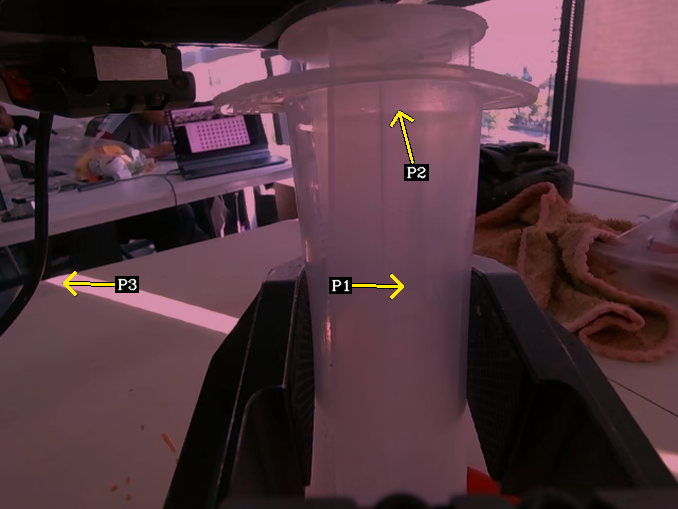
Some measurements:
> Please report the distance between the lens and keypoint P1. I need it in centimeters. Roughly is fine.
It's 7cm away.
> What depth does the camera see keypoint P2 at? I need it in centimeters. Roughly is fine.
Roughly 7cm from the viewpoint.
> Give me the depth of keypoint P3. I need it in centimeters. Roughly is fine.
Depth: 50cm.
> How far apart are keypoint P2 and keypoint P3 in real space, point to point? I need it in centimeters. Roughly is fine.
It's about 55cm.
